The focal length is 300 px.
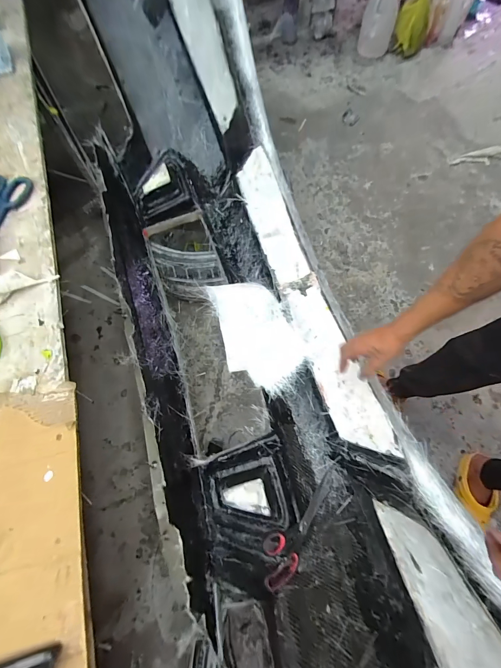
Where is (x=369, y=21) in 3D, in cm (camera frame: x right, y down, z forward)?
(66.2, -173.4, 165.3)

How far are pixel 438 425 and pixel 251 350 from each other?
69.7cm

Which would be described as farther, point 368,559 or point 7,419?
point 368,559

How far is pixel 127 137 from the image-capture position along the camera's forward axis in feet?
2.879

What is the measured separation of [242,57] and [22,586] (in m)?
1.256

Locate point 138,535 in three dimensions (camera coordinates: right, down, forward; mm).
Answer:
(-320, 579, 875)

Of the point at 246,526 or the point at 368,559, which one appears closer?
the point at 368,559

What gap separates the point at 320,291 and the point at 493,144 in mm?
1401

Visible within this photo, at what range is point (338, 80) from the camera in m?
1.637

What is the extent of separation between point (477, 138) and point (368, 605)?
74.89 inches

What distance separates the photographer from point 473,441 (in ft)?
3.085

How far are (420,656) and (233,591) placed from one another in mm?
285

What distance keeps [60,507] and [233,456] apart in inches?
13.99

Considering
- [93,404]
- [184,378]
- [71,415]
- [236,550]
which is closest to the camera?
[71,415]

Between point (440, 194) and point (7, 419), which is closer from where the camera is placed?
point (7, 419)

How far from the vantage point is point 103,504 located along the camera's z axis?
0.893 m

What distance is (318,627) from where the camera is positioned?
495mm

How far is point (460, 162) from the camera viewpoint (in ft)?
4.578

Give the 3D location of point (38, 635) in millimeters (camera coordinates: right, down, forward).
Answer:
(-249, 354, 360)

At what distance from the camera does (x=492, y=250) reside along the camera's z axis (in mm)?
355

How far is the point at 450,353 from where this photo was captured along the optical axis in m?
0.685

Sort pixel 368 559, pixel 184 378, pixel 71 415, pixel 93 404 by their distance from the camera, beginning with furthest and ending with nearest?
pixel 93 404 → pixel 184 378 → pixel 368 559 → pixel 71 415

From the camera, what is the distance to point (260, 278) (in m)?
0.876
